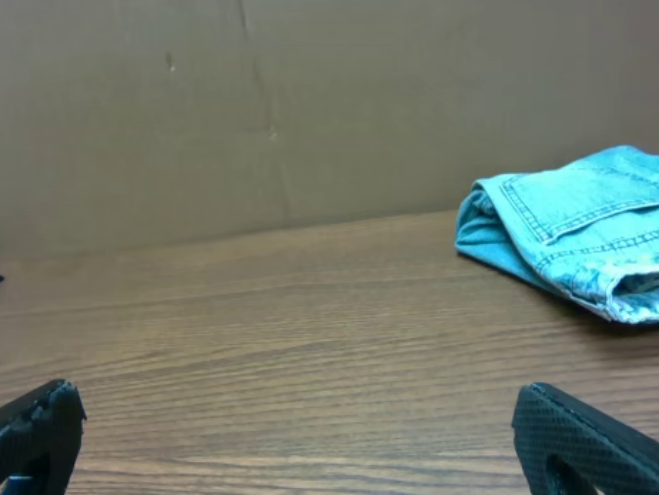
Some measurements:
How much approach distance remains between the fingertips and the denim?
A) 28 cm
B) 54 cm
A
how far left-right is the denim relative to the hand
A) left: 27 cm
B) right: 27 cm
B
